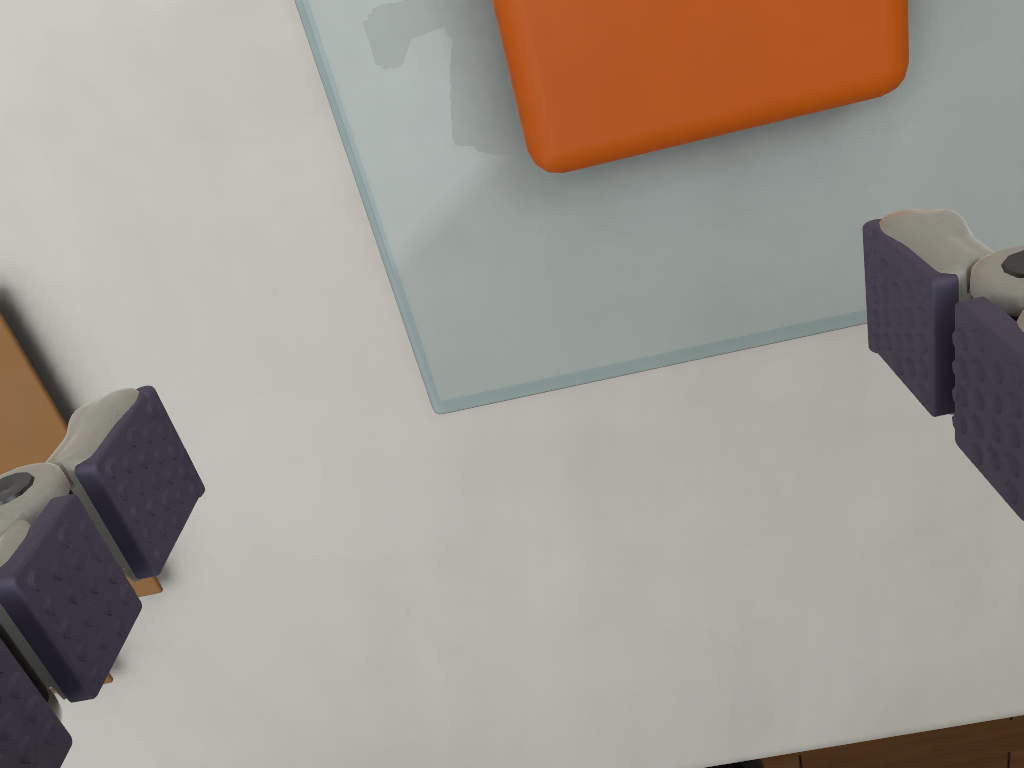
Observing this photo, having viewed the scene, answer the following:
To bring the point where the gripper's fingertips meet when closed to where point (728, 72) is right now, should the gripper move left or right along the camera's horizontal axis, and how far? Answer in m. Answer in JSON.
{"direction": "right", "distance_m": 0.070}

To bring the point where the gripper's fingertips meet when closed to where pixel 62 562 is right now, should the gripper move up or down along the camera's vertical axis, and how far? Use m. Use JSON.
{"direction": "down", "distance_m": 0.027}

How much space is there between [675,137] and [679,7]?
4.1 centimetres

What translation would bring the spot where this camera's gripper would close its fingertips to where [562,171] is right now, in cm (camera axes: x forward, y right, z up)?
(16.2, 1.8, 7.0)

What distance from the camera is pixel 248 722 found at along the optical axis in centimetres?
48.8

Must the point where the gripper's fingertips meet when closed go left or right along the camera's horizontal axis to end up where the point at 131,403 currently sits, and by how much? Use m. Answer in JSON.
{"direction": "left", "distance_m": 0.061}

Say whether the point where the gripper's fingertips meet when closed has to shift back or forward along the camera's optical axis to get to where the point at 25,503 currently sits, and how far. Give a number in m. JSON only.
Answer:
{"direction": "back", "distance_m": 0.027}

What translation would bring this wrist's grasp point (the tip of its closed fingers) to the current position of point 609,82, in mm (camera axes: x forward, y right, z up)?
(142, 32, 94)

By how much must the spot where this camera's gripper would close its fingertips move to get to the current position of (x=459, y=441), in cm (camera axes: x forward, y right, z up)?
(24.8, -2.3, -2.9)

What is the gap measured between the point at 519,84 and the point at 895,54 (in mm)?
121

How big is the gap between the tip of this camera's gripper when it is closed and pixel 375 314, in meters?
0.224

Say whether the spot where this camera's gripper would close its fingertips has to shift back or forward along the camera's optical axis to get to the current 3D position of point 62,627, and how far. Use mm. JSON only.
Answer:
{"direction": "back", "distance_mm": 34}

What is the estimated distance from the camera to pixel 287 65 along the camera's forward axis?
31.7 cm

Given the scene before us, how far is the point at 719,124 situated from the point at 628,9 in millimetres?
49

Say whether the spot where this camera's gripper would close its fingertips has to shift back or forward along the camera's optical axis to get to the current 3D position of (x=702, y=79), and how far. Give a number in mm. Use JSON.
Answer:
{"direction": "forward", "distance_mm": 142}

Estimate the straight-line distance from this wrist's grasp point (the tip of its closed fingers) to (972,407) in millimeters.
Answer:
69

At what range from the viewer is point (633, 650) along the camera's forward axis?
0.464 metres

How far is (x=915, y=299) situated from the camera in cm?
12.4

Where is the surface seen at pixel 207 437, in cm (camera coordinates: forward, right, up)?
(39.5, -13.4, -2.3)

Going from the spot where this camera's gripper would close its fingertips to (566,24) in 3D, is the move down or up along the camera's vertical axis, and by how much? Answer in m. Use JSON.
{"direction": "up", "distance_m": 0.110}
